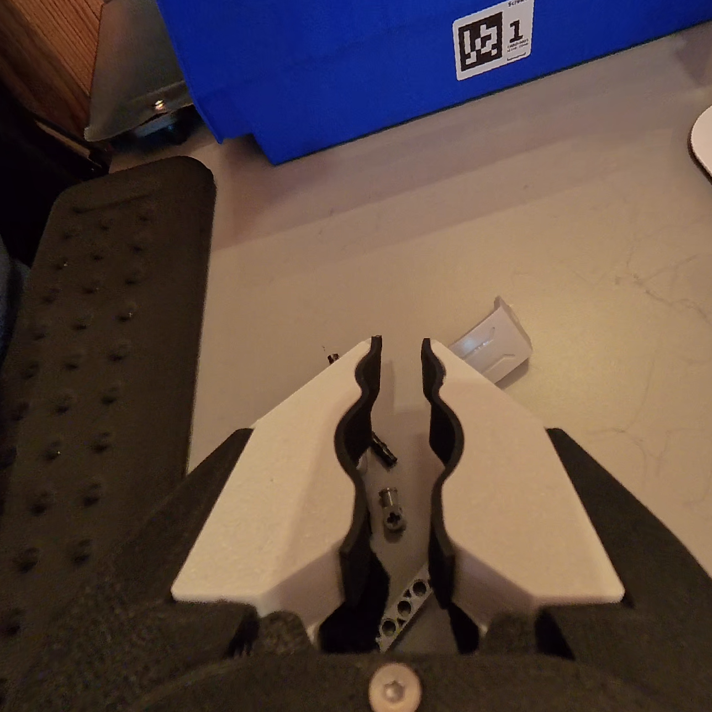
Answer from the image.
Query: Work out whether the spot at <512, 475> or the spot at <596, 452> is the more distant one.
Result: The spot at <596, 452>
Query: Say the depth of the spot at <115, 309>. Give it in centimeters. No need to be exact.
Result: ~23 cm
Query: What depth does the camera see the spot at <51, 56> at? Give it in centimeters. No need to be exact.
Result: ~49 cm
